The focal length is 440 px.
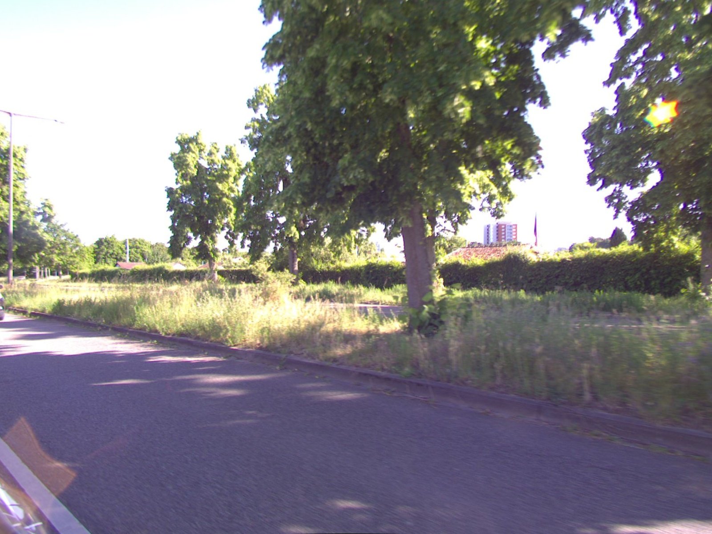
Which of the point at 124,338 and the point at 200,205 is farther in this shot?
the point at 200,205

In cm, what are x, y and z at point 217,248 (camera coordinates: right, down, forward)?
(-1182, -157, 3776)

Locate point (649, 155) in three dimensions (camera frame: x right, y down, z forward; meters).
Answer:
(11.03, -4.08, 16.84)

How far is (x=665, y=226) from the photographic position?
66.9ft

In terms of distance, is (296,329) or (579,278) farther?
(579,278)

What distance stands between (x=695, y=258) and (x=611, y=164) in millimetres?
6385

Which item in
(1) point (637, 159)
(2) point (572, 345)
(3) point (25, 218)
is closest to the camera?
(2) point (572, 345)

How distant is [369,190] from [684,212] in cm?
1842

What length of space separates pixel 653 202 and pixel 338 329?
56.8 feet

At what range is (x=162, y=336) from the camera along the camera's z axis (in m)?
9.84

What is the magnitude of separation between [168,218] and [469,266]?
28.1m

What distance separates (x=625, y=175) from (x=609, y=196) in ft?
9.38

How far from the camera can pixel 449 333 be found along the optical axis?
716 cm

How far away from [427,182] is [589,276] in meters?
19.1

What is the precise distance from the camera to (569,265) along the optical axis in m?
23.0

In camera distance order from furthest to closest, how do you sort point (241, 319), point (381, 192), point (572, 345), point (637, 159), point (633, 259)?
point (633, 259)
point (637, 159)
point (241, 319)
point (381, 192)
point (572, 345)

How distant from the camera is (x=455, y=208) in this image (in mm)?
6133

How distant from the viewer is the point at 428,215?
25.2 feet

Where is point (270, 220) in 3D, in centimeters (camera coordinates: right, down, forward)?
(-639, -334, 3302)

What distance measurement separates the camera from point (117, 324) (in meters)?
11.7

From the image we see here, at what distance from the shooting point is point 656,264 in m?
20.5

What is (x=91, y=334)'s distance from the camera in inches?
459

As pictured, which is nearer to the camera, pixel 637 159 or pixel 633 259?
pixel 637 159
